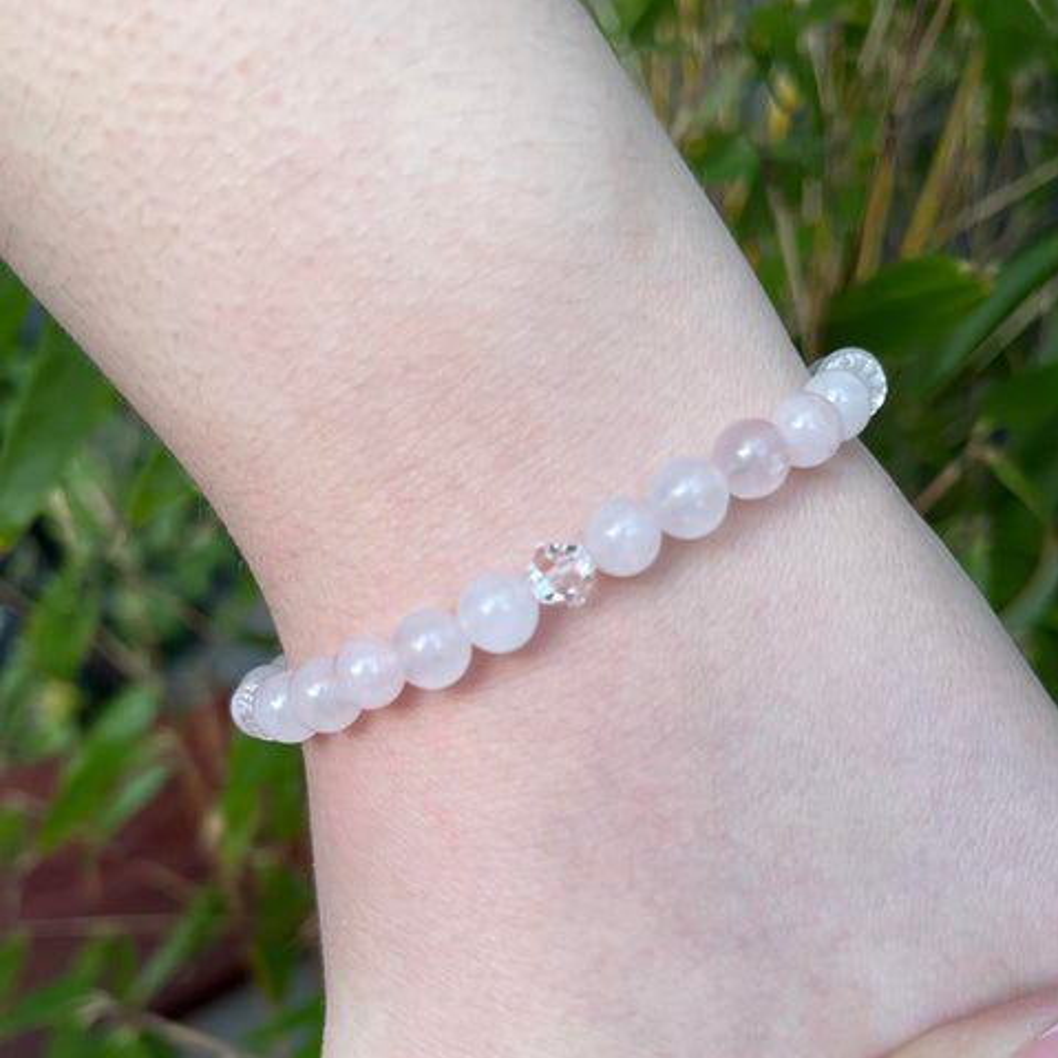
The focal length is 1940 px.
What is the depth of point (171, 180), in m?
0.16
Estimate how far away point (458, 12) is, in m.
0.16
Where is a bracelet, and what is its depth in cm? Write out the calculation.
Location: (566, 566)
Edges: (248, 734), (884, 385)
Size in pixels = sqrt((884 - 248)^2 + (734 - 385)^2) = 725 px
Physical size ≈ 6.3 cm
Distance from the camera = focal length * physical size / size in pixels = 1940 * 6.3 / 725 = 16.9 cm
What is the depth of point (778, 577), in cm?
17.1
